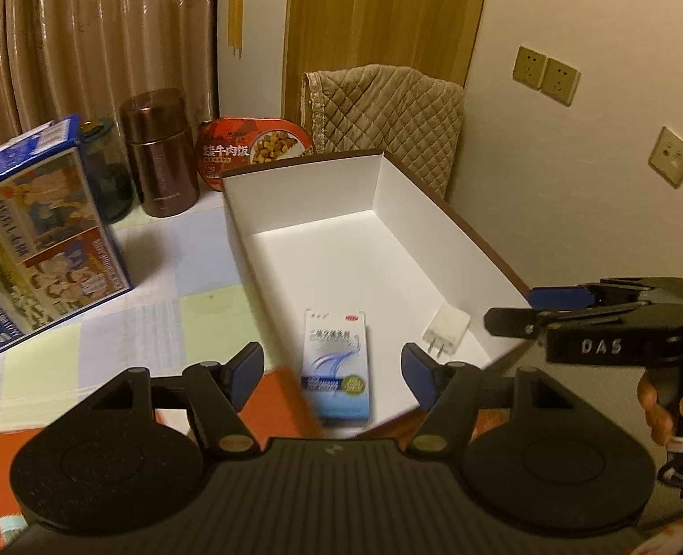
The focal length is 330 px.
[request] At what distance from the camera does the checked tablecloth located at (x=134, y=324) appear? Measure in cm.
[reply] That's 34.8 centimeters.
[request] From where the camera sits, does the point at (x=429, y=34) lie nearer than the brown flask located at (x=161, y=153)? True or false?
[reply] false
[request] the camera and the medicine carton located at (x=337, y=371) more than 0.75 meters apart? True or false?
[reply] false
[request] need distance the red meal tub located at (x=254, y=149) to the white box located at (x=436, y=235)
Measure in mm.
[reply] My estimate is 320 millimeters.
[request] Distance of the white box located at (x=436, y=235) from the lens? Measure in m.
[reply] Its depth is about 0.413 meters.
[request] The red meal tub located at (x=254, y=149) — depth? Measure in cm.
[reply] Close to 50.2 centimeters.
